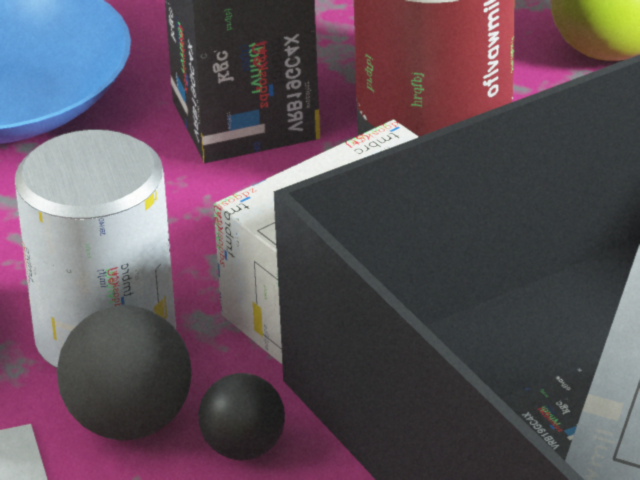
Tell me the distance from the viewpoint to the ball at pixel (241, 416). Tell me briefly.
The distance from the camera to the ball at pixel (241, 416) is 126 centimetres.
The can at pixel (92, 232) — depth? Tell me briefly.
From the viewpoint of this photo, the can at pixel (92, 232) is 128 centimetres away.
Can you tell how far point (188, 449) is from the camera? Tell me briefly.
In camera coordinates, point (188, 449) has a depth of 129 centimetres.
